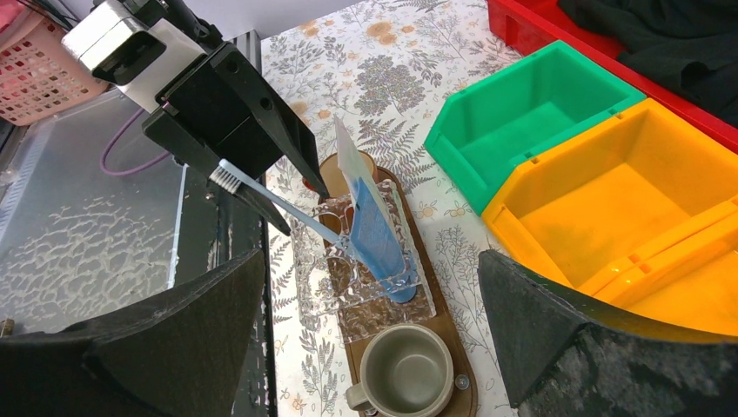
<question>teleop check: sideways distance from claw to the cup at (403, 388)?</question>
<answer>right 26 millimeters</answer>
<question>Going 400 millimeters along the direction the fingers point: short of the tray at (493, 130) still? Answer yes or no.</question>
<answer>no</answer>
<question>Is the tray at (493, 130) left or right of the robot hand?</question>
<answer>right</answer>
